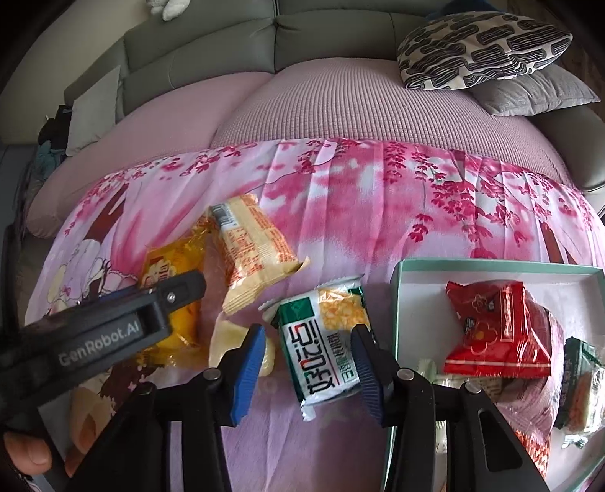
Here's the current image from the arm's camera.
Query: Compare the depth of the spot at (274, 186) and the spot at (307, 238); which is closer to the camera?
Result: the spot at (307, 238)
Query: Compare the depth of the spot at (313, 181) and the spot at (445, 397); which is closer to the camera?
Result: the spot at (445, 397)
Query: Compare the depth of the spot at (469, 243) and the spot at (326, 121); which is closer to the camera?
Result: the spot at (469, 243)
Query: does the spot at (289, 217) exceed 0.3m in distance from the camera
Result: no
